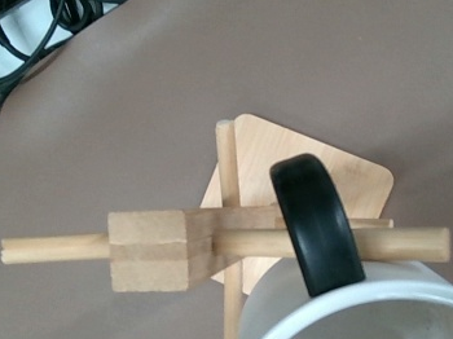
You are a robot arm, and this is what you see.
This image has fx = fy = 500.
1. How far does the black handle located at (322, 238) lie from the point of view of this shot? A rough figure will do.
Maybe 13 centimetres.
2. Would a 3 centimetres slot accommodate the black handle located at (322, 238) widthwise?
yep
